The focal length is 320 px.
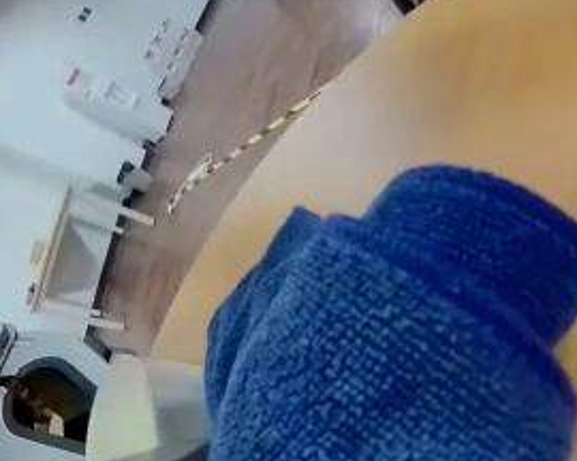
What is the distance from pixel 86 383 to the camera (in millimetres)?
161

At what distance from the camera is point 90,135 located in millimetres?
2909

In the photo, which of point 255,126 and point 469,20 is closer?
point 469,20

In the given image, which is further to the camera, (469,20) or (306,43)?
(306,43)

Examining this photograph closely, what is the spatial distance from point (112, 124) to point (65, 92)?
1.874 ft

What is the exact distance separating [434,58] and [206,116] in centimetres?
266.9

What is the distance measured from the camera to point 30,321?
2298 mm

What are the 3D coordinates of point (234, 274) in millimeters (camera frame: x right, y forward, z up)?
(-42, 248, -34)

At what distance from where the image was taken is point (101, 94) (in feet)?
9.292

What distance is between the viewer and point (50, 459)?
121mm

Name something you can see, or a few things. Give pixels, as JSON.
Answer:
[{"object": "bunched blue cloth", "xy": [392, 368]}]

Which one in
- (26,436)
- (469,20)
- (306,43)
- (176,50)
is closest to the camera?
(26,436)

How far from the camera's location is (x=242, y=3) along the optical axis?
3.152 metres

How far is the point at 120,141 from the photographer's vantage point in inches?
121.97

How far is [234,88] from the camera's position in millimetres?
2423

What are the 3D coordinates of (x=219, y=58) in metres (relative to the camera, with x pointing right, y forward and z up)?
(-0.631, 2.951, 1.668)

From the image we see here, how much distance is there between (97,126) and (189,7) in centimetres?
203.3

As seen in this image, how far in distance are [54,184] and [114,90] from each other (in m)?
1.109
